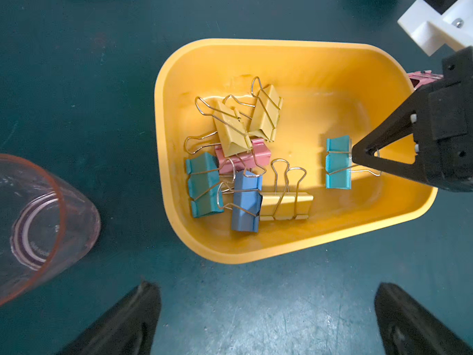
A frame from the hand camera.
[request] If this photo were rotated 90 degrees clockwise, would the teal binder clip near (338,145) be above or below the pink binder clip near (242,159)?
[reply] Below.
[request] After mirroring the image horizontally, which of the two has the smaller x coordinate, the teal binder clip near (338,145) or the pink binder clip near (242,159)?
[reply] The teal binder clip.
